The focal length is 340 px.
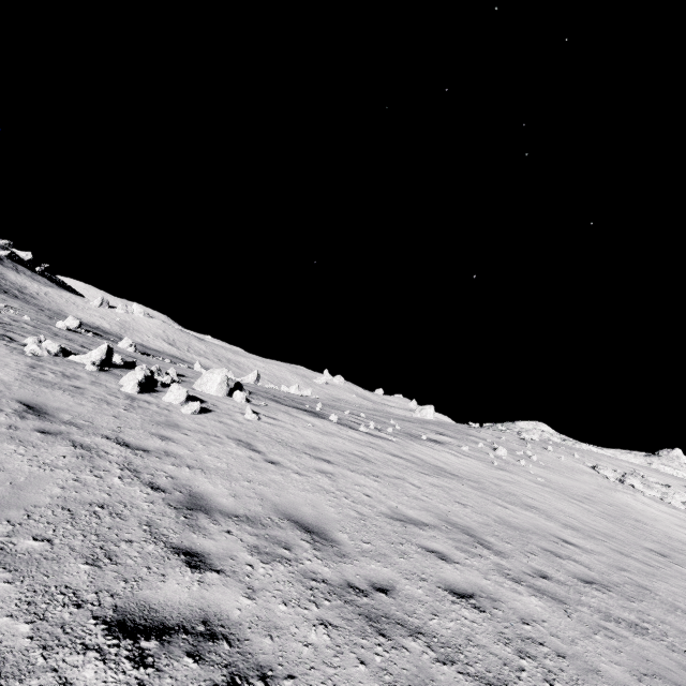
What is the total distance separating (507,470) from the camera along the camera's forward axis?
17.5 meters

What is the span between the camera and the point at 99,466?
511 cm

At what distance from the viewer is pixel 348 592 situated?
405cm

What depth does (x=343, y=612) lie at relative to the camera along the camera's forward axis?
367cm

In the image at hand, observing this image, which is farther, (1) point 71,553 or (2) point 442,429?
(2) point 442,429

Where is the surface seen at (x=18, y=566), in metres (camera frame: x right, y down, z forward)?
(-2.75, 1.90, 2.91)

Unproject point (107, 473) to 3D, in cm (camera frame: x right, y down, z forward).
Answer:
(-343, 190, 500)

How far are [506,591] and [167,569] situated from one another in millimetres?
5027

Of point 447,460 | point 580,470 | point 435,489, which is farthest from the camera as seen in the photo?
point 580,470

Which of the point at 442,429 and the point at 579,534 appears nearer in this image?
the point at 579,534

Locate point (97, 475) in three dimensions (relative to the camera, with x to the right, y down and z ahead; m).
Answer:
(-3.48, 1.87, 4.85)

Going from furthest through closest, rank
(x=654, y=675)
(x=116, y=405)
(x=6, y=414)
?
1. (x=116, y=405)
2. (x=6, y=414)
3. (x=654, y=675)

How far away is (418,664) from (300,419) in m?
11.3

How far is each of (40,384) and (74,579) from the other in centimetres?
755

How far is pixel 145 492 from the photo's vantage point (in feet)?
15.8

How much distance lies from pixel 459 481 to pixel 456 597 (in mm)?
7946

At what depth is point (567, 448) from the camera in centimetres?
3002

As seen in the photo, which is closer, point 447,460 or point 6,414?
point 6,414

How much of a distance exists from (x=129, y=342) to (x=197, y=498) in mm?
31822

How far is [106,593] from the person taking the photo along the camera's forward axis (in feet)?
9.62

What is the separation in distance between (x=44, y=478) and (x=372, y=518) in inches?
203

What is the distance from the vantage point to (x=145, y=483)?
5.05m

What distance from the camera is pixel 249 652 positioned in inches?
111
